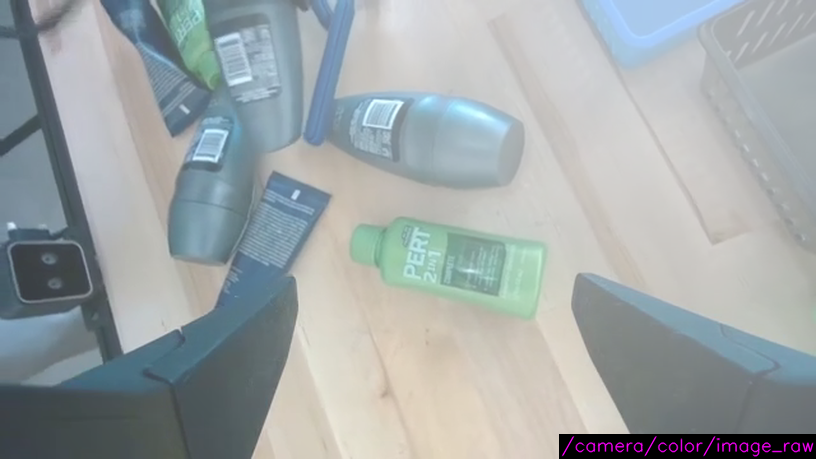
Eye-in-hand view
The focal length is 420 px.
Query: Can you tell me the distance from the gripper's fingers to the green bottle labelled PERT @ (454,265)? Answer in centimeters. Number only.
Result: 9.1
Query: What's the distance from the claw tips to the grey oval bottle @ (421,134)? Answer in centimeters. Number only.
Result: 10.6
